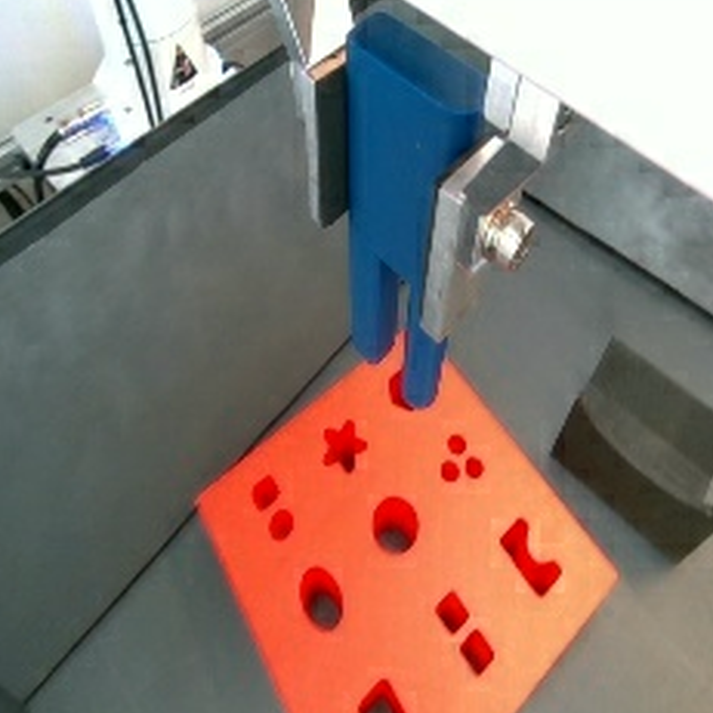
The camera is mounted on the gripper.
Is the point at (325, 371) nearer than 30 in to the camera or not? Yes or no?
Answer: yes
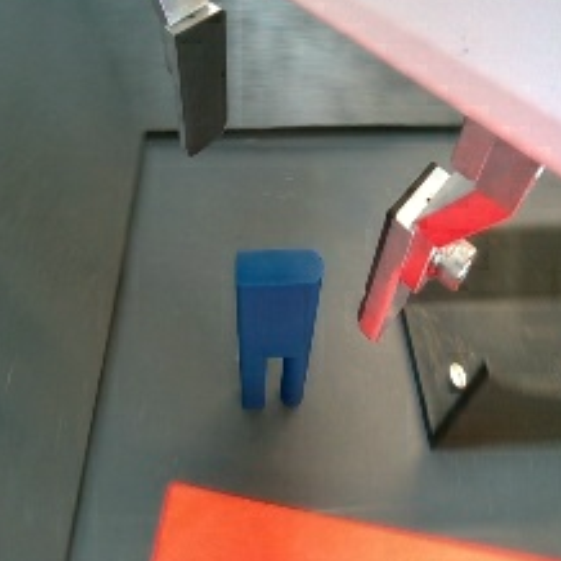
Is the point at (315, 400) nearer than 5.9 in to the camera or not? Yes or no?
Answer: no
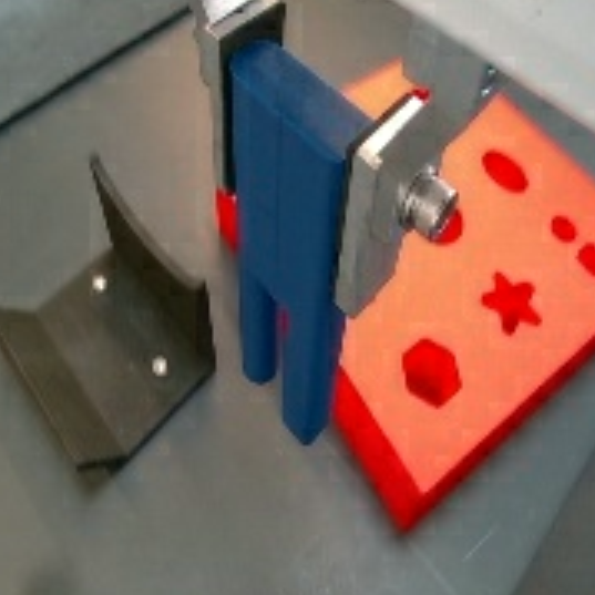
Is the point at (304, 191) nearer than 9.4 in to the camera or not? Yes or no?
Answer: yes
